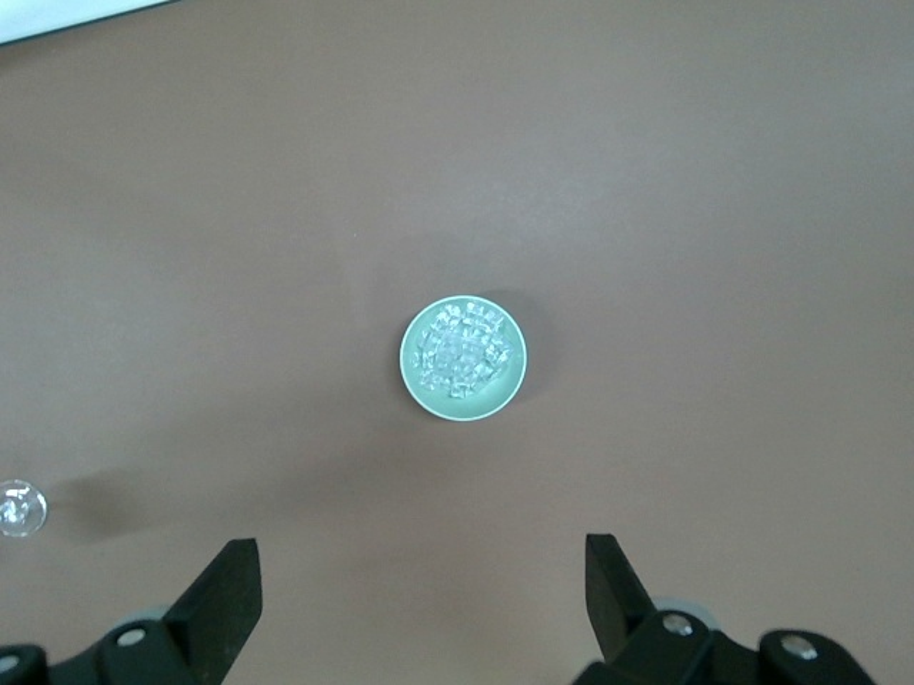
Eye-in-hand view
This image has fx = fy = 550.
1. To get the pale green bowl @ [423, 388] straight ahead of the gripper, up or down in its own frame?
down
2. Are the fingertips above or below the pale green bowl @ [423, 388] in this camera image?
below
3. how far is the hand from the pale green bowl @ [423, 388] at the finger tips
0.448 m
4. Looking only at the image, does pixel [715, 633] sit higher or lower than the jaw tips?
lower
